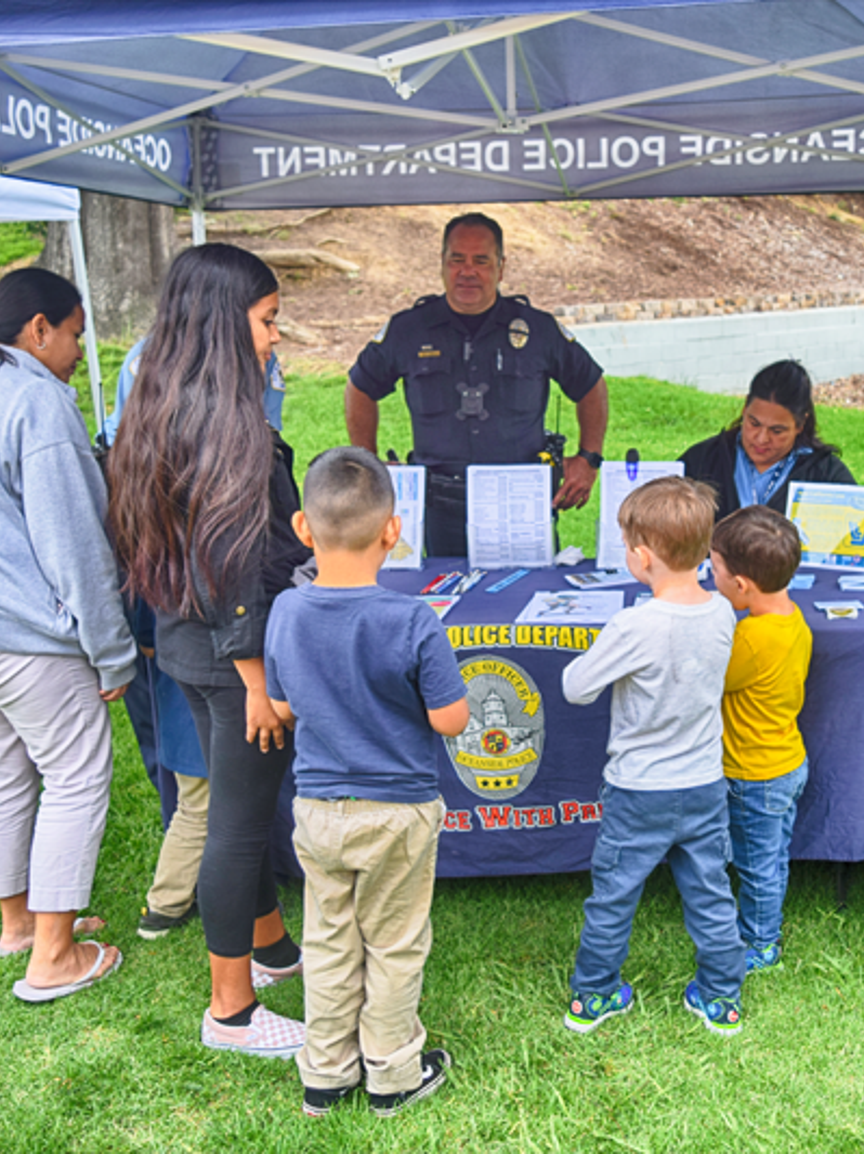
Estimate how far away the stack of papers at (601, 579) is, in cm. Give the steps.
Edges: (566, 581), (634, 577)
Actual span ~ 18.0 cm
Span in pixels = sqrt((634 - 566)**2 + (581 - 577)**2) = 68 px
Focal length ~ 1150 px
Distance from the camera = focal length * actual span / span in pixels = 1150 * 18.0 / 68 = 304.4 cm
